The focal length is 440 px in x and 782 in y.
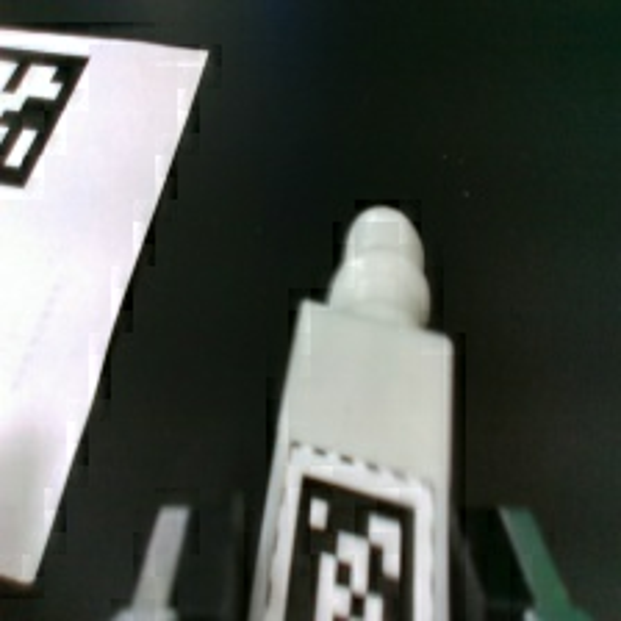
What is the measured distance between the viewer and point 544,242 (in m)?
0.140

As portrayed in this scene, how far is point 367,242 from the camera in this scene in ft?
0.326

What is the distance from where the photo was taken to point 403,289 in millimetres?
97

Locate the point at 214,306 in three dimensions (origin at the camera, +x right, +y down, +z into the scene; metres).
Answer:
(-0.030, 0.000, 0.132)

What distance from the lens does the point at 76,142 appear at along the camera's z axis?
0.164 m

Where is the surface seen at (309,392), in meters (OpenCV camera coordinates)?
(-0.001, 0.009, 0.083)

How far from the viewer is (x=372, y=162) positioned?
0.516ft

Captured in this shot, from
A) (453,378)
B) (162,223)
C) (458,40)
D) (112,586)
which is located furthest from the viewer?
(458,40)

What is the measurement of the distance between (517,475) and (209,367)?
0.082m

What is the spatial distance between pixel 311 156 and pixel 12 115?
119mm

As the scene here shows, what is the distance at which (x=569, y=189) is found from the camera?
0.150 meters

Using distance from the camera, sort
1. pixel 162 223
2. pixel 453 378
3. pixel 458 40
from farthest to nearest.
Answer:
1. pixel 458 40
2. pixel 162 223
3. pixel 453 378

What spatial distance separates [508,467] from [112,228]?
127 mm

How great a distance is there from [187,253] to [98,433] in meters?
0.041

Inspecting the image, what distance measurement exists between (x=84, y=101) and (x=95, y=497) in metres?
0.105

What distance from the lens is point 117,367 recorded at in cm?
12.4

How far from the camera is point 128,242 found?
5.64 inches

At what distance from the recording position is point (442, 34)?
190 millimetres

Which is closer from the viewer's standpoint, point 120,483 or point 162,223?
point 120,483

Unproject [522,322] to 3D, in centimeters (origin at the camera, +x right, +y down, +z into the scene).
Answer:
(6.0, 0.3, 12.8)

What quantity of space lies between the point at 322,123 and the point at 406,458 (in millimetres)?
105

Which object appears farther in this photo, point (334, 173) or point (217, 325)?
point (334, 173)

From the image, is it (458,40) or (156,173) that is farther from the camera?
(458,40)
